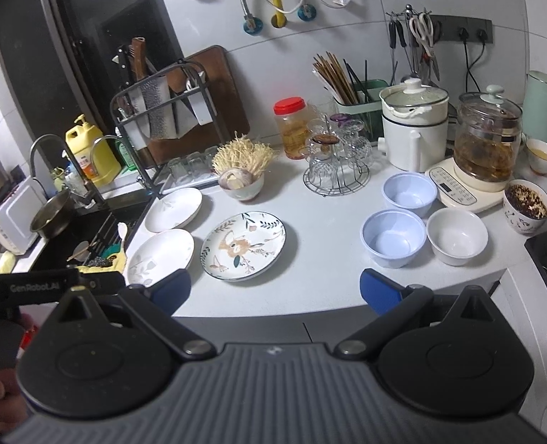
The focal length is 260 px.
Q: between the spot at pixel <93, 215> and the white bowl at <457, 235> which is further from camera
A: spot at pixel <93, 215>
Q: Let me check the distance from the white bowl at <457, 235> to the spot at pixel <448, 157>. [centimeters]
A: 26.4
Q: Determine whether the spot at pixel <434, 224> is positioned at a distance of less than 60 cm from the camera.
A: Yes
Q: Identify whichever of the spot at pixel <437, 200> and the spot at pixel <295, 182> lies farther from the camera.
A: spot at pixel <295, 182>
Q: Which is closer to where the photo was taken from, the spot at pixel <223, 99> or the spot at pixel <448, 157>?
A: spot at pixel <448, 157>
Q: Please give distance of the spot at pixel <437, 200> from the spot at pixel <295, 182>. [centimeters]
A: 36.5
Q: What's the distance to the spot at pixel <171, 82> from the camera position? [centimeters]
A: 61.0
